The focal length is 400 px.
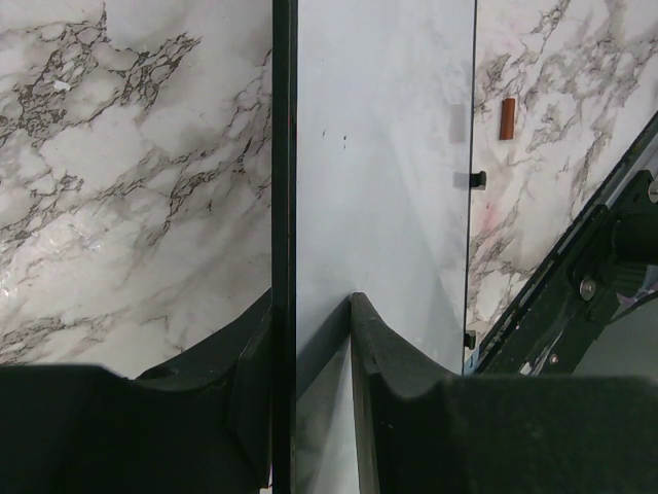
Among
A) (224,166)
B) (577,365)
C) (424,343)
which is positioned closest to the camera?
(424,343)

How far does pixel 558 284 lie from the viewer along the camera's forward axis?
47.5 cm

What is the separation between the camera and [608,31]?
0.477 m

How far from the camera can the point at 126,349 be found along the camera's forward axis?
272 mm

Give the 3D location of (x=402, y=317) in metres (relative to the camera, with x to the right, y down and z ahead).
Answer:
(0.034, 0.032, 0.194)

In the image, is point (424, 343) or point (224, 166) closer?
point (424, 343)

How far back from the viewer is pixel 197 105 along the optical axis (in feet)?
0.913

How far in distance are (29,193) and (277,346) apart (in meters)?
0.218

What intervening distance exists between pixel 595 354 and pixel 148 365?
53.1cm

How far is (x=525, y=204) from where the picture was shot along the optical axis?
0.438 m

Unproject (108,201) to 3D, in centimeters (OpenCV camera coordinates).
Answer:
(-14.5, -3.3, 25.9)

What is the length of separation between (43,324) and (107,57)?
17.3 cm

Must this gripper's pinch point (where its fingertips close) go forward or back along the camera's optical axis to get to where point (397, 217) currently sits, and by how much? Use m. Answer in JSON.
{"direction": "forward", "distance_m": 0.028}

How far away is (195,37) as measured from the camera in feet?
0.897

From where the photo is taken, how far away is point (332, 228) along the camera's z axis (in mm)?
130

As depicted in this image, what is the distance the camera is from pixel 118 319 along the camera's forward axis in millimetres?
268

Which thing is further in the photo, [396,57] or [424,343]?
[424,343]

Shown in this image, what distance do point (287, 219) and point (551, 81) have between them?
45.4 cm

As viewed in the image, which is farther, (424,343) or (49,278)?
(49,278)

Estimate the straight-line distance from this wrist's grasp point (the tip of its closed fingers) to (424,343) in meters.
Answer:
0.104

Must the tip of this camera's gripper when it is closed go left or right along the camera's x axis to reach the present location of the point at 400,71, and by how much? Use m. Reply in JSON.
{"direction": "right", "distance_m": 0.035}

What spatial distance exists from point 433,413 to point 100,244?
0.903 feet

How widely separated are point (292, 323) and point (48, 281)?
8.39 inches

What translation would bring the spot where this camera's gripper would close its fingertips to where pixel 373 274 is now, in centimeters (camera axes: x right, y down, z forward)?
(2.3, -1.0, 1.0)

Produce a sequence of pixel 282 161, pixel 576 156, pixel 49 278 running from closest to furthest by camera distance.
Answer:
pixel 282 161
pixel 49 278
pixel 576 156

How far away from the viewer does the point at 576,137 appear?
18.39 inches

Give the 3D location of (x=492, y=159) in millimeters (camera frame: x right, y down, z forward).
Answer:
(165, -95, 410)
